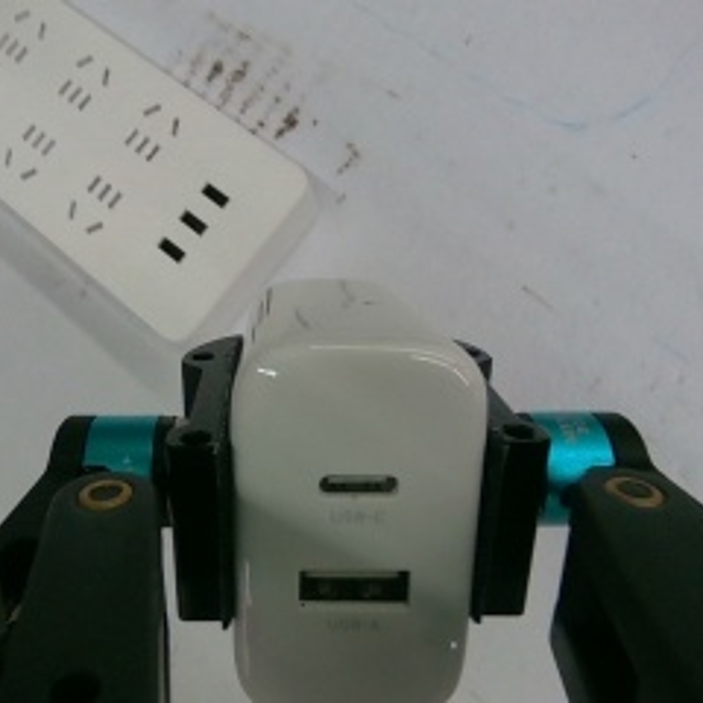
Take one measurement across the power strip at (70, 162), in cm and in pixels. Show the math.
Real size ~ 8.7 cm
Opposite edges: (23, 222), (152, 62)
Size in the image = sqrt((152 - 23)**2 + (222 - 62)**2) = 206 px
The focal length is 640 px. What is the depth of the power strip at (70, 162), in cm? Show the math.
Distance from the camera = focal length * real size / size in the image = 640 * 8.7 / 206 = 27.0 cm
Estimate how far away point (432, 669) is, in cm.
8.3
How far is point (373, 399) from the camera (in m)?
0.075
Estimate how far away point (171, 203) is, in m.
0.257
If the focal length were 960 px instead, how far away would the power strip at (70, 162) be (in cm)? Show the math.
Distance from the camera = focal length * real size / size in the image = 960 * 8.7 / 206 = 40.5 cm
